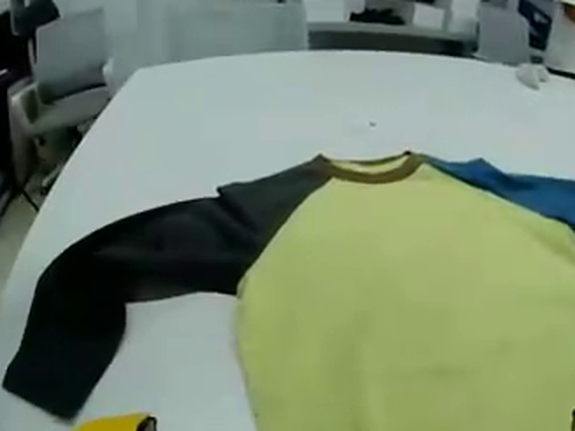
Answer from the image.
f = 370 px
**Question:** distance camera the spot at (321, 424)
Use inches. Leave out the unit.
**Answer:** 7.9

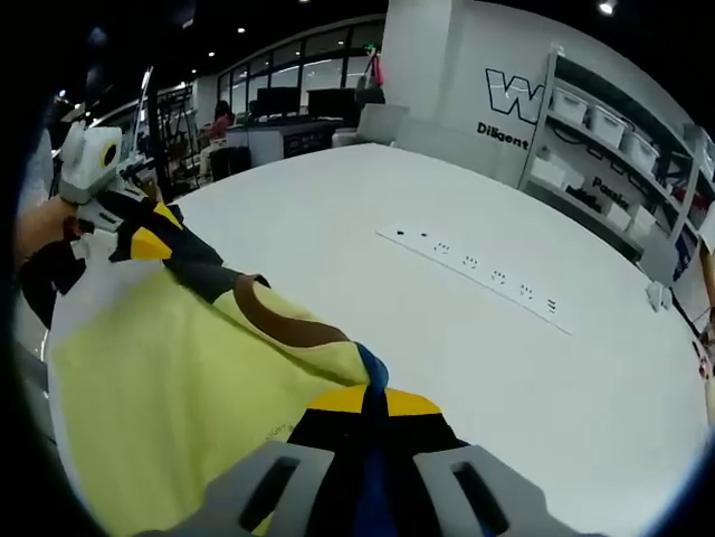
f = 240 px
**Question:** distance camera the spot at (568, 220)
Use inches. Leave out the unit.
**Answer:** 21.3

